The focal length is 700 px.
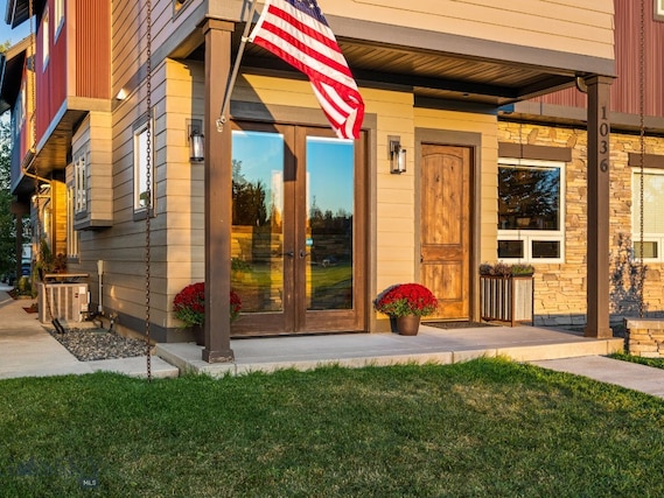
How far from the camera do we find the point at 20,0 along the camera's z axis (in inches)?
545

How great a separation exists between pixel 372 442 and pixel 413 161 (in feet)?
16.3

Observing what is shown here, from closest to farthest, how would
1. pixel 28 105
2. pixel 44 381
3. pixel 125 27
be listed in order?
pixel 44 381 < pixel 125 27 < pixel 28 105

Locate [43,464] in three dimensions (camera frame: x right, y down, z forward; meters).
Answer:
(-1.52, 1.14, 3.67)

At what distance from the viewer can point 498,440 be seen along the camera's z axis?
4.19 m

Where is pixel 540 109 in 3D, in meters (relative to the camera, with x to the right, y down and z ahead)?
(2.97, -1.99, 9.86)

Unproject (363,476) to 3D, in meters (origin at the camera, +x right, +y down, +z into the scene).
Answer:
(0.16, 1.16, 3.55)

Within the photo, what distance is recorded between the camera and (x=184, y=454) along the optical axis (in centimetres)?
387

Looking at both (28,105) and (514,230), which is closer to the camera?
(514,230)

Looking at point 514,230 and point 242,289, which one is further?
point 514,230

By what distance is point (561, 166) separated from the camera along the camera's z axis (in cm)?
1038

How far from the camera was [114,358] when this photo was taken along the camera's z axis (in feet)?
23.0

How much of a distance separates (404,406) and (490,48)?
13.3ft

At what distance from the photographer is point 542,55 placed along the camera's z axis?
7428mm

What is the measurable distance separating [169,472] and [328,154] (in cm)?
500

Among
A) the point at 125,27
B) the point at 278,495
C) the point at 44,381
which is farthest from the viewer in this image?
the point at 125,27

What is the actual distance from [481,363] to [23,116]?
13.5 meters

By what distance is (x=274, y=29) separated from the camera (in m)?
5.70

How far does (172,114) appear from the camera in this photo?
7.28m

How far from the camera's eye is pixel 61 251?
15.4 meters

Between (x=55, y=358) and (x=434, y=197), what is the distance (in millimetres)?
4900

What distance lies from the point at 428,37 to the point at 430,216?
268cm

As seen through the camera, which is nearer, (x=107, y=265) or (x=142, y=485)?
(x=142, y=485)
